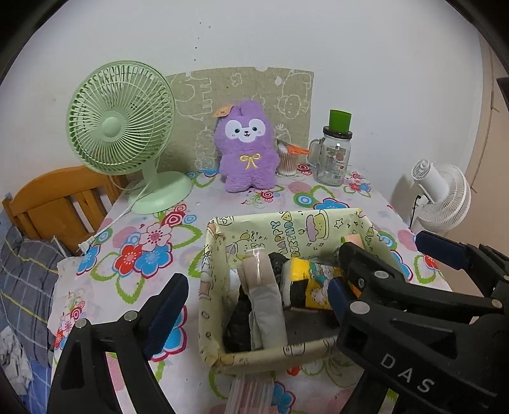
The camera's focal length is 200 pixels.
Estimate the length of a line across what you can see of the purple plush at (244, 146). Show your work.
Physical size ≈ 12.4 cm
Edges: (219, 151), (273, 141)
Apparent size = sqrt((273 - 219)^2 + (151 - 141)^2) = 55 px
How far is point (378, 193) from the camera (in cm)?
44.5
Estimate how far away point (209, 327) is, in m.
0.127
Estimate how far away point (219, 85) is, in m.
0.391
